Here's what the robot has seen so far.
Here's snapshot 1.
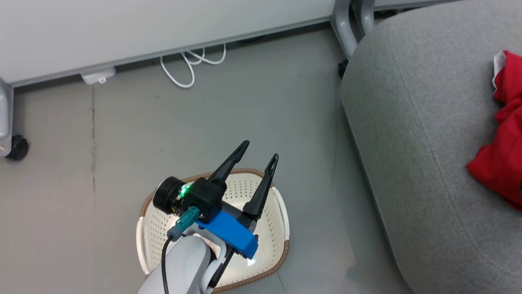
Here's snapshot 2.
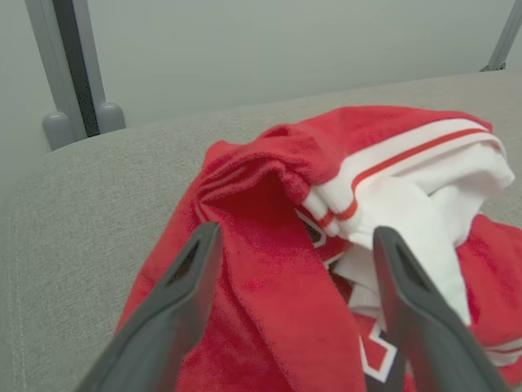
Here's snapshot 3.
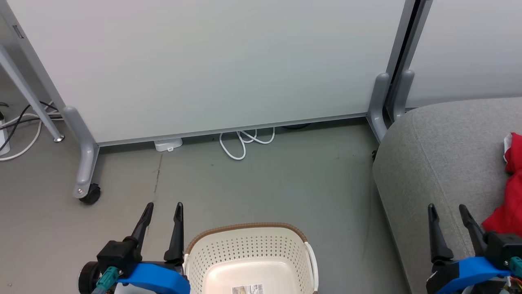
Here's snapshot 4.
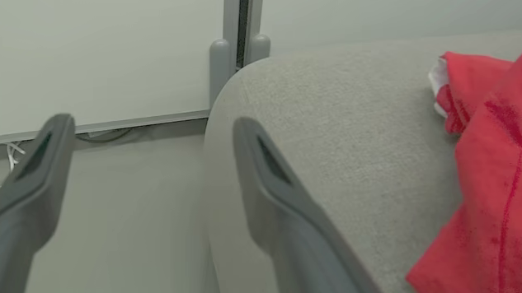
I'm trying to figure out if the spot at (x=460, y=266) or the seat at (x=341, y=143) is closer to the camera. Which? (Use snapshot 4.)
It's the spot at (x=460, y=266).
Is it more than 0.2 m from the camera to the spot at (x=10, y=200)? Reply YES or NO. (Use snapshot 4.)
NO
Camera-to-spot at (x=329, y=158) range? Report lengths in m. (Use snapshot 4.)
I'd estimate 0.348 m.
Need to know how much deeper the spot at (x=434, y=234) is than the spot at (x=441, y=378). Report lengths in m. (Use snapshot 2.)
by 0.072 m
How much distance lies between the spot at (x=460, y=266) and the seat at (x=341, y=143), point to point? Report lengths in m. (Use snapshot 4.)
Just about 0.146 m.
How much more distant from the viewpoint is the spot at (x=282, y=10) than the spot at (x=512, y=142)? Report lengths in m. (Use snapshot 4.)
by 0.551 m
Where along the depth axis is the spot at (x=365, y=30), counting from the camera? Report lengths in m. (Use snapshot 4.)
It's about 0.865 m away.
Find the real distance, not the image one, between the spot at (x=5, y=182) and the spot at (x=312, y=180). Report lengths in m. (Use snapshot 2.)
I get 0.683 m.
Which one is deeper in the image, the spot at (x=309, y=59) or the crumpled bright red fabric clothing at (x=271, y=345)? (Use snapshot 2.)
The spot at (x=309, y=59) is more distant.
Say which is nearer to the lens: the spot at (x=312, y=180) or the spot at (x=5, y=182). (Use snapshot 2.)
It's the spot at (x=312, y=180).
